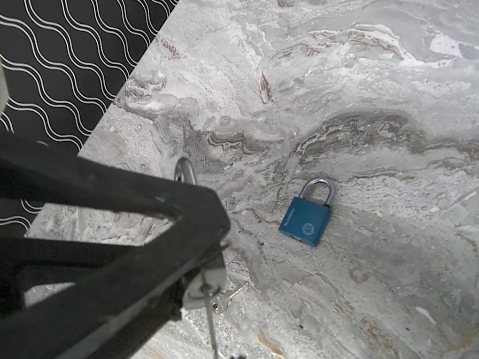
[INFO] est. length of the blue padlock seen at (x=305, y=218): 0.07 meters
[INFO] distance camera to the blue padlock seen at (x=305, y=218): 0.28 meters
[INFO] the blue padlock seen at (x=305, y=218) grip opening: 0.04 meters
